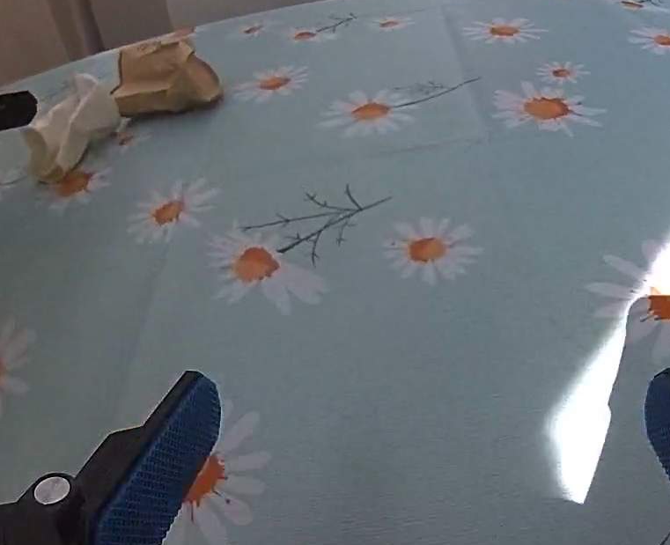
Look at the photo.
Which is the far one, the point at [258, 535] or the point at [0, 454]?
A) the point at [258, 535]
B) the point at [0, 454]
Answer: B)
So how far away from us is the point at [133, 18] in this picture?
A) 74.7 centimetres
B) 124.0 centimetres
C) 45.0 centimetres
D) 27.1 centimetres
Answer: B)
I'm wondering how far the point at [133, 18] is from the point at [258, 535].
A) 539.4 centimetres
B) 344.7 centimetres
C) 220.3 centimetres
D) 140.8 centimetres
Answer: D)
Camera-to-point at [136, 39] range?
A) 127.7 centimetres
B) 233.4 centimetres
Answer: A)
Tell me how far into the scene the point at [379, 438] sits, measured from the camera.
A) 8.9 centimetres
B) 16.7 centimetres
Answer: B)
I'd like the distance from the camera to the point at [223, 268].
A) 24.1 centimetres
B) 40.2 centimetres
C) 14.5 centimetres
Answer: A)
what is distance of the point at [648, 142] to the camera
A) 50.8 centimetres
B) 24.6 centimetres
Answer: B)
